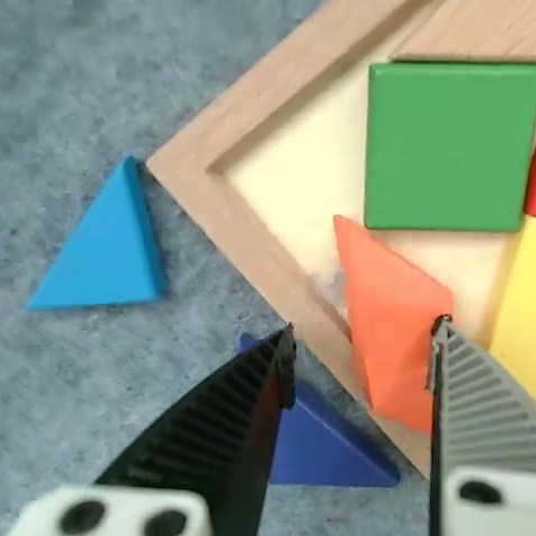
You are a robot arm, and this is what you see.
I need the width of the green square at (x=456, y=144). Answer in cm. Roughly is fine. 3
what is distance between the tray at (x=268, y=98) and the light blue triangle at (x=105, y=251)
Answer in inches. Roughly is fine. 2
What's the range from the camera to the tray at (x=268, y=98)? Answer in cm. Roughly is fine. 11
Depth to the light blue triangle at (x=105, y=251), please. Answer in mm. 119
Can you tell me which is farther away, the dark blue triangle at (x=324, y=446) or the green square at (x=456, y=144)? dark blue triangle
